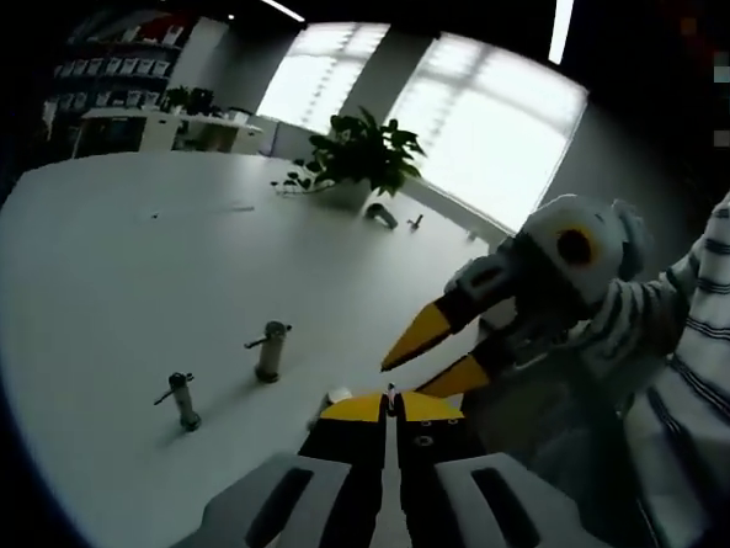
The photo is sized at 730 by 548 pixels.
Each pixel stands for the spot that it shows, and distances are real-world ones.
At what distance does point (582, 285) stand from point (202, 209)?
0.605 metres

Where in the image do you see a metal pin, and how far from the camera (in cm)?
[268, 351], 21.4 cm

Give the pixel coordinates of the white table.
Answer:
[112, 261]

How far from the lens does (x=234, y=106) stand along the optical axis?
3.734 metres

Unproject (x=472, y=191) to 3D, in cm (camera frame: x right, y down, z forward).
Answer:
(100.1, -79.1, 223.2)

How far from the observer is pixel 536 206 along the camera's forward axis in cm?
194.2

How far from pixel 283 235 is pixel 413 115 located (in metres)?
2.491

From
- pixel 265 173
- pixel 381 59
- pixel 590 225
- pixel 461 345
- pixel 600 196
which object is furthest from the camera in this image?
pixel 381 59

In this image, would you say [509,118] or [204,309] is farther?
[509,118]

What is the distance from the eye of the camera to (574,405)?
0.185m

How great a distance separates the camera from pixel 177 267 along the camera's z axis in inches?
11.78

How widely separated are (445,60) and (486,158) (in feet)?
4.102

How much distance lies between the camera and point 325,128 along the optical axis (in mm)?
2947

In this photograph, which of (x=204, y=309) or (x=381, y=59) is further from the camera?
(x=381, y=59)

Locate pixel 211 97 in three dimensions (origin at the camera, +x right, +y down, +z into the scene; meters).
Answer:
(-2.151, -2.371, 2.465)

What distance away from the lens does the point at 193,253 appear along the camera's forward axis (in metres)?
0.343

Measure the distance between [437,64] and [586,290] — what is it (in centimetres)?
304.7

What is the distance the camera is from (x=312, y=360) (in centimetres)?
28.1

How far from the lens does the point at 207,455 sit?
14.0 cm
